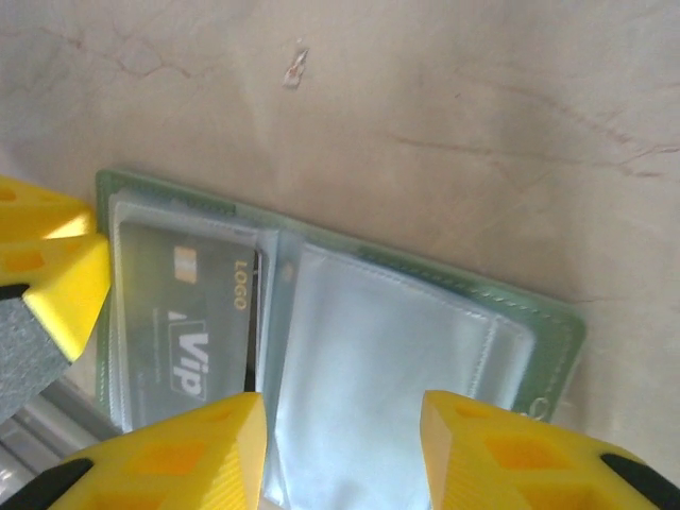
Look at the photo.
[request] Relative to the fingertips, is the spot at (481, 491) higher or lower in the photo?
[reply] lower
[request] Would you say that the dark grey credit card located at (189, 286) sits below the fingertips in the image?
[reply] no
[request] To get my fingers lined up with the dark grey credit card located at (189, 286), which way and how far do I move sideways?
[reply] left by 48 mm
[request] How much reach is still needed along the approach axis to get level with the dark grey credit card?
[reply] 48 mm
